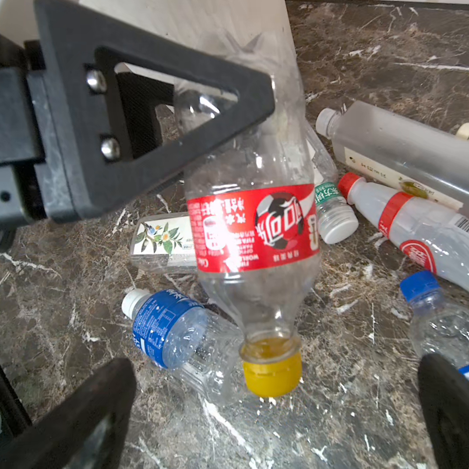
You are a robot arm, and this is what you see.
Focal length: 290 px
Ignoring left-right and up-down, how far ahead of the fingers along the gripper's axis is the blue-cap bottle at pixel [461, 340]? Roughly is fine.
0.09 meters.
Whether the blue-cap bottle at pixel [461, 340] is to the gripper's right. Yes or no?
Yes.
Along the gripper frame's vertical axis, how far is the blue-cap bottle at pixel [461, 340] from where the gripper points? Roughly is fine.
0.09 meters down.
